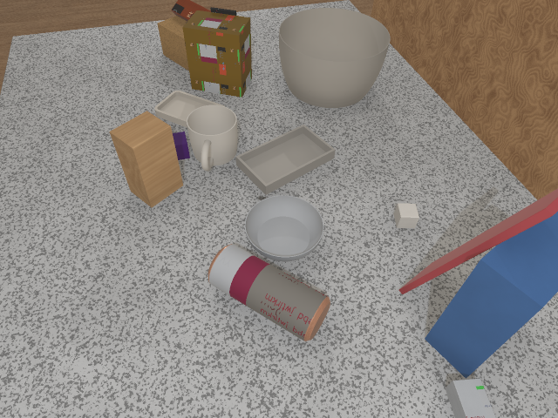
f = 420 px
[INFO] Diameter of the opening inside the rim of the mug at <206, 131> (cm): 7 cm
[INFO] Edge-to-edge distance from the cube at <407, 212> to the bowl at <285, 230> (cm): 11 cm
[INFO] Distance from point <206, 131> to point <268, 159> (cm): 11 cm
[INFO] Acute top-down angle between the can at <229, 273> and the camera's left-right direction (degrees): 32 deg
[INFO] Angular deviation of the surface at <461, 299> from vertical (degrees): 0 deg
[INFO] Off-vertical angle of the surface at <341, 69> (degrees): 2 deg
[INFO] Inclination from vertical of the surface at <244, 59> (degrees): 0 deg
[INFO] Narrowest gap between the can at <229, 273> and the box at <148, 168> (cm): 15 cm
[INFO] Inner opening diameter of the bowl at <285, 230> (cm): 10 cm
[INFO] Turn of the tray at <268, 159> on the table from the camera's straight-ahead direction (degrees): 51 deg
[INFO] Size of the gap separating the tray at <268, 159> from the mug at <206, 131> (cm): 1 cm
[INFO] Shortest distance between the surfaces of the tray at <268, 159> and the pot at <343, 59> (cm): 7 cm
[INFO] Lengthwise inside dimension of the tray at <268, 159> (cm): 12 cm
